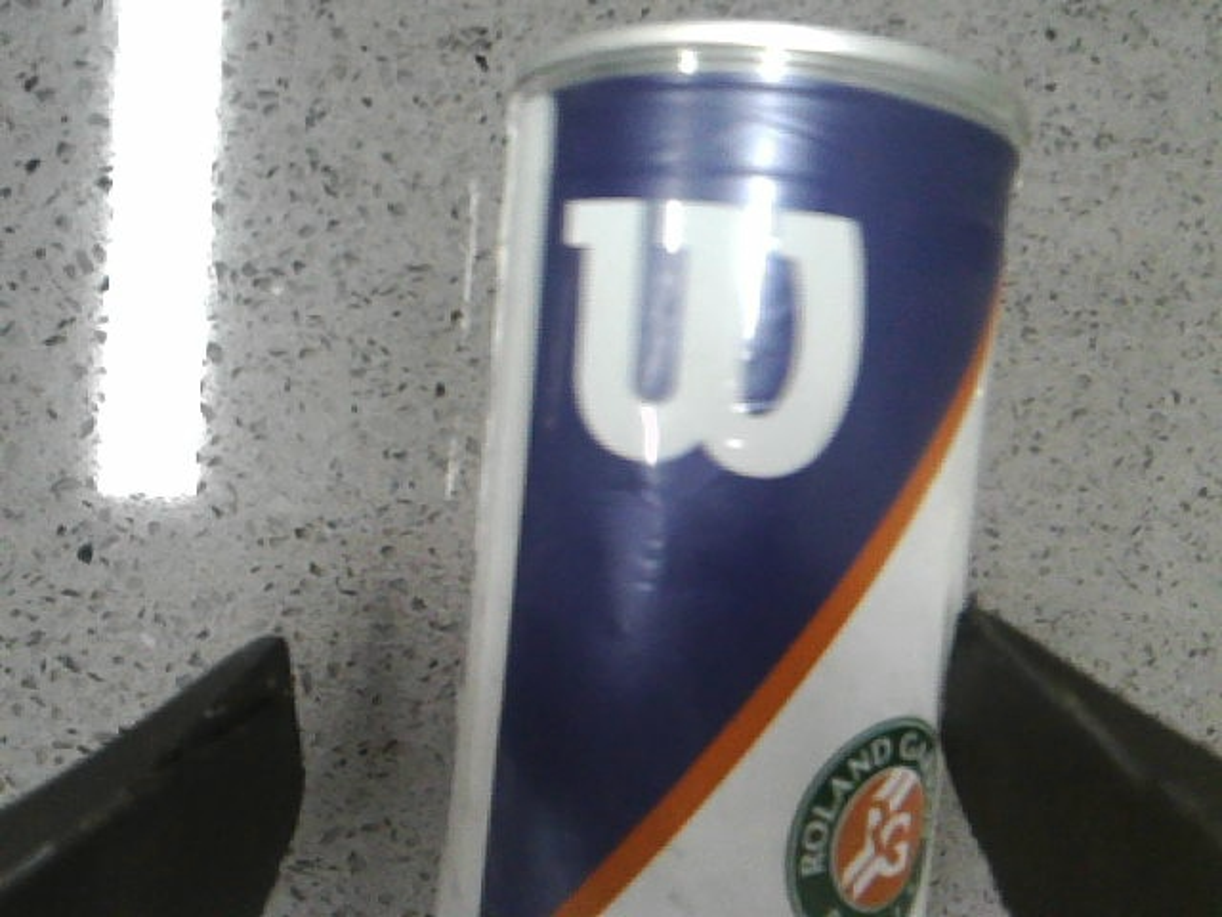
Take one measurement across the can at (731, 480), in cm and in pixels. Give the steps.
True span ≈ 6.1 cm
Endpoints: (485, 458), (970, 502)
Span in pixels = √((970 − 485)² + (502 − 458)²) = 487 px
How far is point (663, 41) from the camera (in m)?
0.103
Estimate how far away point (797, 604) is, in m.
0.106
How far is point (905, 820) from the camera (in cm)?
11.4
